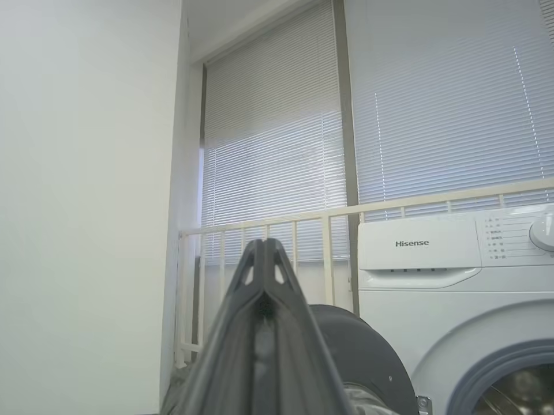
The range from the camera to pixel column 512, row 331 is 43 centimetres.
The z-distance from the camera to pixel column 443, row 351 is 48 centimetres.
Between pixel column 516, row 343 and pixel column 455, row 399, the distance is 14 centimetres.
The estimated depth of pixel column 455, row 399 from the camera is 45 centimetres.
